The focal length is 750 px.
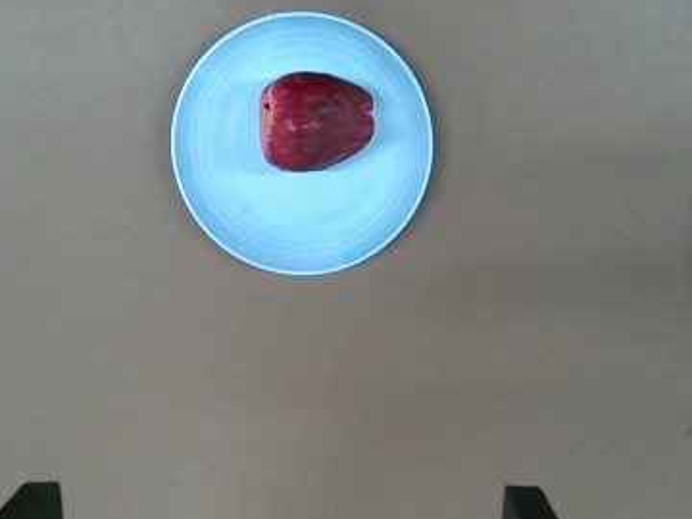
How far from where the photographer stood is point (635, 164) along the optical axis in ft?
1.949

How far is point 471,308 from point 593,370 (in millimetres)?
118

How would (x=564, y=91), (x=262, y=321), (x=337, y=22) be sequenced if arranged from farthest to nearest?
(x=262, y=321) > (x=564, y=91) > (x=337, y=22)

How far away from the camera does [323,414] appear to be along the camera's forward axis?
2.106ft

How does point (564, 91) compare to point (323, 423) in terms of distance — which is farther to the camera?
point (323, 423)

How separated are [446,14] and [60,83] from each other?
0.998 ft

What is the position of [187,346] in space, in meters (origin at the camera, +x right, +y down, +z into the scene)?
(-0.134, 0.074, 0.626)

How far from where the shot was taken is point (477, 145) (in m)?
0.589

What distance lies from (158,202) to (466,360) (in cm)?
28.6

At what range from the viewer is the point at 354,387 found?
636mm

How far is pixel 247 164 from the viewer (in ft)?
1.918

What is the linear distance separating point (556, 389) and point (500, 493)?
107 mm

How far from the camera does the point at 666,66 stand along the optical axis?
576mm

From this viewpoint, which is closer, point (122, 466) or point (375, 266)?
point (375, 266)

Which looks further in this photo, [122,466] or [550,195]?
[122,466]

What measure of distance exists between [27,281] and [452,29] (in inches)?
15.70

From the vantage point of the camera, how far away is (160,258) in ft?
1.996

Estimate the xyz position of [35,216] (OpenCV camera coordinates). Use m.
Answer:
(-0.253, -0.035, 0.599)

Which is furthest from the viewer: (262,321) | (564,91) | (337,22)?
(262,321)

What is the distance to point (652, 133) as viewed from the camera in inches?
23.17

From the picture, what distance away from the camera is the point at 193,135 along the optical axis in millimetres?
572

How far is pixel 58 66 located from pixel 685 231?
1.693ft

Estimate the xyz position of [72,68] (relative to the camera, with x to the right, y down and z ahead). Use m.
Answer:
(-0.214, -0.149, 0.572)
